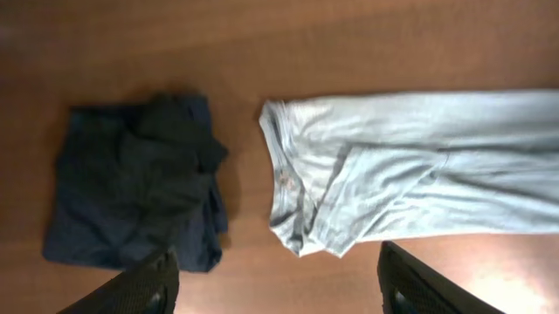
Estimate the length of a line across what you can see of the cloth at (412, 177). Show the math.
Real span ≈ 20.6 cm
Edges: (408, 94), (415, 236)
Apparent span = √((415 - 408)² + (236 - 94)²) = 142 px
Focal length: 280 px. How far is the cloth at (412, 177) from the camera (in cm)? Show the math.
Distance from the camera = focal length × real span / apparent span = 280 × 20.6 / 142 = 40.6 cm
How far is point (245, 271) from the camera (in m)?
0.43
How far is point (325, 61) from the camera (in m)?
0.42
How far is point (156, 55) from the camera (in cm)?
44.5
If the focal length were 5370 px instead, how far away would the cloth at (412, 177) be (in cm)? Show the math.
Distance from the camera = focal length × real span / apparent span = 5370 × 20.6 / 142 = 779.0 cm
